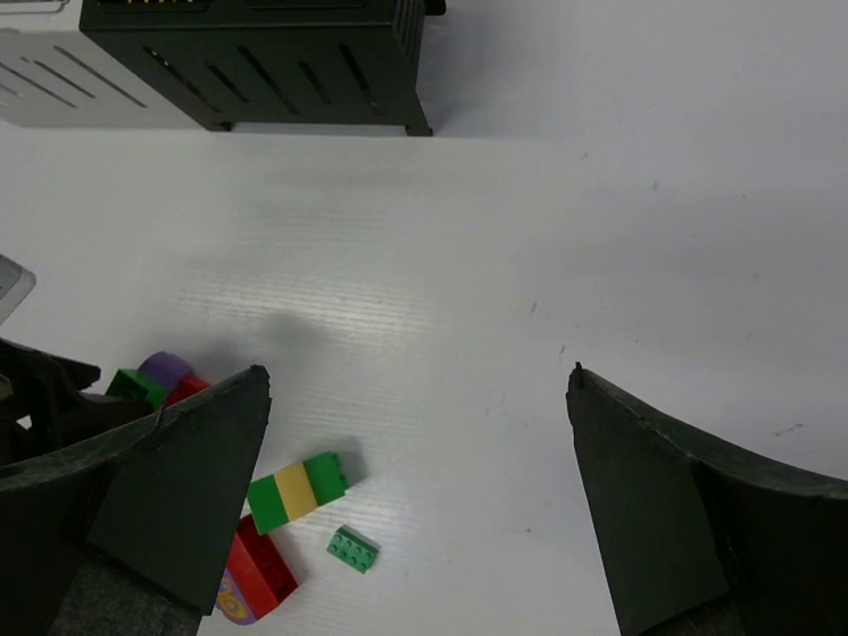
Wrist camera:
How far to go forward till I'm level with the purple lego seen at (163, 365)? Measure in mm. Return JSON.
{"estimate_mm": 139}
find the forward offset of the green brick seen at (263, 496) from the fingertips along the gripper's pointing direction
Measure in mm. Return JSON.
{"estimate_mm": 37}
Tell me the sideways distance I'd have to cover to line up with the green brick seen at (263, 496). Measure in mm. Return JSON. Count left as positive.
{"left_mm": 101}
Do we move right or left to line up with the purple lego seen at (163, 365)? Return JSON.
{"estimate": "left"}
